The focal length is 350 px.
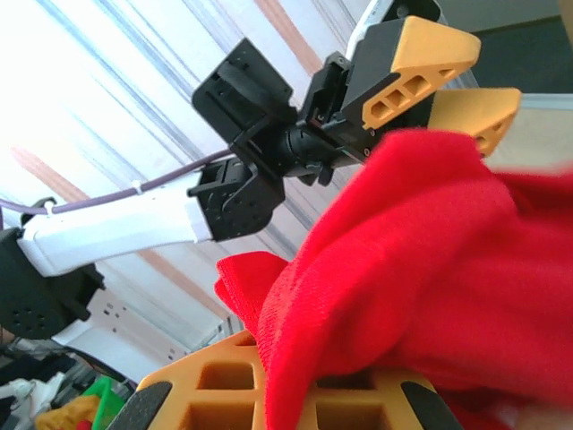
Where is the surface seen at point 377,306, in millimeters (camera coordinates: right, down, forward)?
(17, 18, 66)

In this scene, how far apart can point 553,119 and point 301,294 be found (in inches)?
28.53

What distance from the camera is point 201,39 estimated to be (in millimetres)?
649

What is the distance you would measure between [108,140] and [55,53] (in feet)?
0.53

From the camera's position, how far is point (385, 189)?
7.6cm

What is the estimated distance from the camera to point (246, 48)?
266 mm

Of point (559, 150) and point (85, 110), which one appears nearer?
point (559, 150)

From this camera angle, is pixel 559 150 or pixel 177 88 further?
pixel 177 88

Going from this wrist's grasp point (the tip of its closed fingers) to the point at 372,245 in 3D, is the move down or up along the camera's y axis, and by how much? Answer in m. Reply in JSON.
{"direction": "up", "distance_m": 0.028}

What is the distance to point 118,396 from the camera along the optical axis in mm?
759

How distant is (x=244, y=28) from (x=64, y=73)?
1.081 ft

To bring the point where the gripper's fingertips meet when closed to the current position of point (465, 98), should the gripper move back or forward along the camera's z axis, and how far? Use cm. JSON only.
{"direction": "forward", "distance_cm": 12.6}

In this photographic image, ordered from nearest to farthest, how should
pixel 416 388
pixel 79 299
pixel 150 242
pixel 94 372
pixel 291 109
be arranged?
pixel 416 388
pixel 291 109
pixel 150 242
pixel 79 299
pixel 94 372

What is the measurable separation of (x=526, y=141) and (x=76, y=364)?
152.4 cm

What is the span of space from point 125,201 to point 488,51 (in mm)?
2964

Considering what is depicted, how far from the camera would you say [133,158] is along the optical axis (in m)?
0.68

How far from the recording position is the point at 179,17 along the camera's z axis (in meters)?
0.63

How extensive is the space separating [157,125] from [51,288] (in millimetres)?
406

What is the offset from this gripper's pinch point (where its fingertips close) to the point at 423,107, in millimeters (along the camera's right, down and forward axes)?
(94, -105, 145)

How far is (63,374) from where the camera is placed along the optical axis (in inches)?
49.57

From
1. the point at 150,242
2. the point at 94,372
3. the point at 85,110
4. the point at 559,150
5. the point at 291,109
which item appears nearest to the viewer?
the point at 291,109

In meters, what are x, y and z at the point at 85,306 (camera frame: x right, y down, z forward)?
(-0.221, 0.104, 0.389)

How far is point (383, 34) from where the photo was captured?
19.3 cm

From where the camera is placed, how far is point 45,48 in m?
0.59

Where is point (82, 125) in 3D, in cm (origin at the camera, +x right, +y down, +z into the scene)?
(-37.0, -16.0, 64.2)

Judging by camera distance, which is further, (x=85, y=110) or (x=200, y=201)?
(x=85, y=110)

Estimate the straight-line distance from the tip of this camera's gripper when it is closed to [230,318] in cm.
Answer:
79.1
